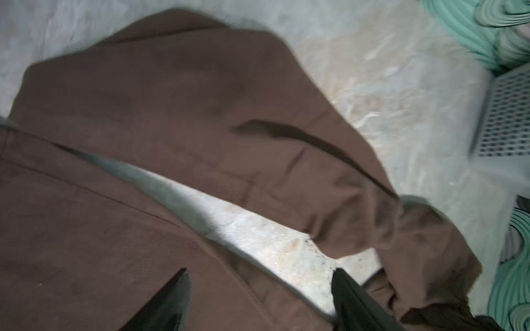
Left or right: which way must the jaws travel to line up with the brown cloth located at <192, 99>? The brown cloth located at <192, 99>? left.
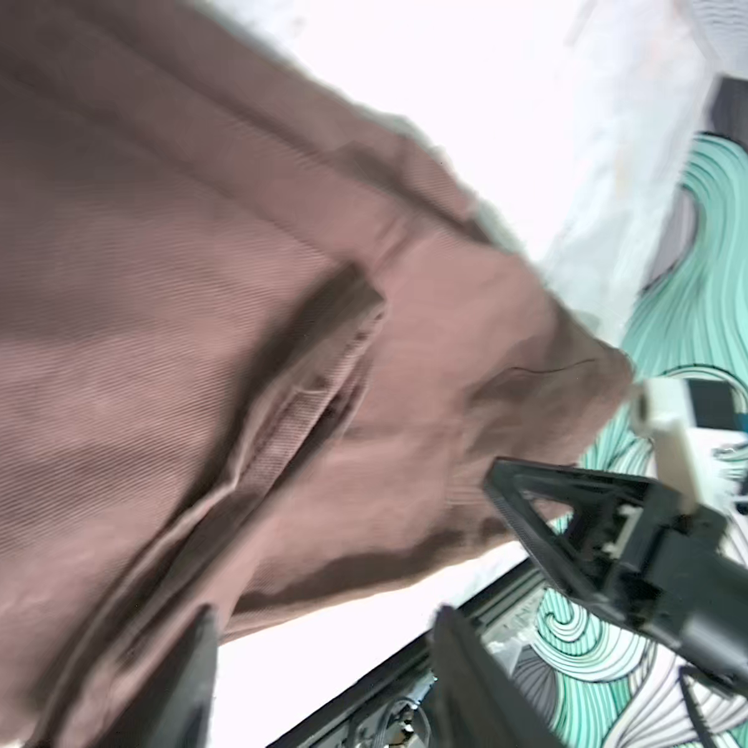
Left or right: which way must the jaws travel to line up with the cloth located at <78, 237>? The cloth located at <78, 237>? left.
